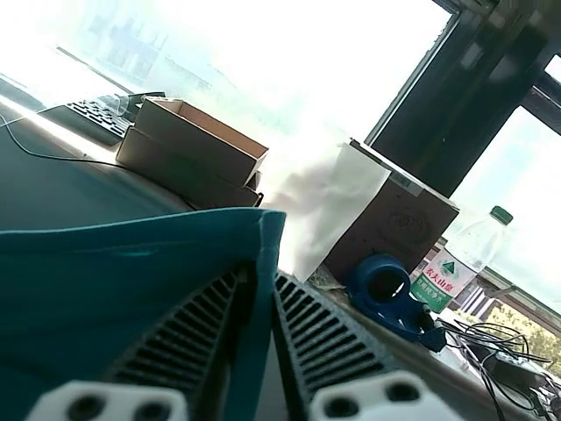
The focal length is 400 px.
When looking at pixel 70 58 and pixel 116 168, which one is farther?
pixel 70 58

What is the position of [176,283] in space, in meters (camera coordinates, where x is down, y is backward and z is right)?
(0.030, -0.154, -0.039)

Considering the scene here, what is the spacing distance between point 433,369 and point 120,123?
2.117 feet

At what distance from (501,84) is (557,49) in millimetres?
133

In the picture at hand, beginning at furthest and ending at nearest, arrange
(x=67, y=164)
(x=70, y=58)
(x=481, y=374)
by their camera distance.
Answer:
(x=70, y=58), (x=481, y=374), (x=67, y=164)

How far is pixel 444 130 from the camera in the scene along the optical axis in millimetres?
916

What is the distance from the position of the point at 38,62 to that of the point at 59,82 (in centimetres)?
9.6

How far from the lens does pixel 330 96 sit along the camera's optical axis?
3.218ft

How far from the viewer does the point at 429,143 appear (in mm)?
925

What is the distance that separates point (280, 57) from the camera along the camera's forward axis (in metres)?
0.961

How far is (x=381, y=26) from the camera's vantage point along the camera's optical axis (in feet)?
3.069

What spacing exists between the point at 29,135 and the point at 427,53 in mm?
851

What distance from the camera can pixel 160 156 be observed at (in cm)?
57.8

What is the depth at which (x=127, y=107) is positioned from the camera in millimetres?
762

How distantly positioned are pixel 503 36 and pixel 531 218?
1.518ft

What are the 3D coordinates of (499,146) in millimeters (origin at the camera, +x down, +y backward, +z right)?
(-145, -986, 548)

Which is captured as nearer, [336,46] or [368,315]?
[368,315]

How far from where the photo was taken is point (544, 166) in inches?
38.83

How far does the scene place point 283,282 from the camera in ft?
0.410

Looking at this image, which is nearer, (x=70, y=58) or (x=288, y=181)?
(x=288, y=181)

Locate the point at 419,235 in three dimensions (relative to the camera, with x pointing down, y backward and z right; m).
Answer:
(0.049, -0.663, 0.237)

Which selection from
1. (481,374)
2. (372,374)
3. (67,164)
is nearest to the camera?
(372,374)

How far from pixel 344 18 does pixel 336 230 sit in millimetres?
591
